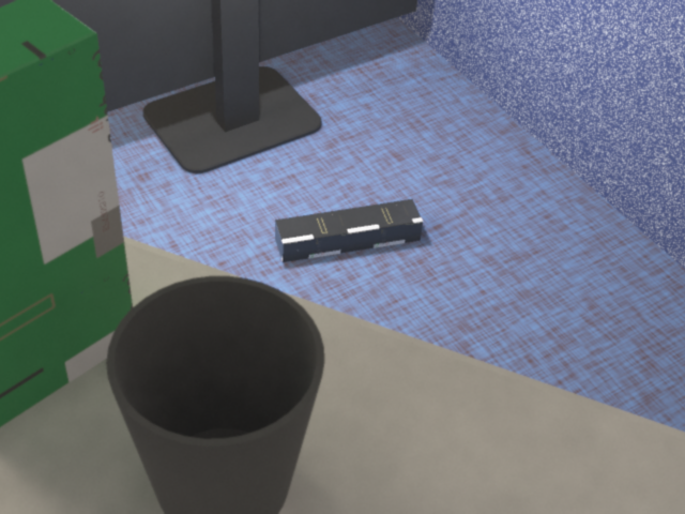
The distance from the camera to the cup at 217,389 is 0.48 metres.
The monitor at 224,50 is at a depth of 1.43 metres.
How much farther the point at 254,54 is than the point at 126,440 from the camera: 0.98 metres.
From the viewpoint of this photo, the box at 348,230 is 1.37 metres away.
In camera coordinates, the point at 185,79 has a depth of 1.46 metres.
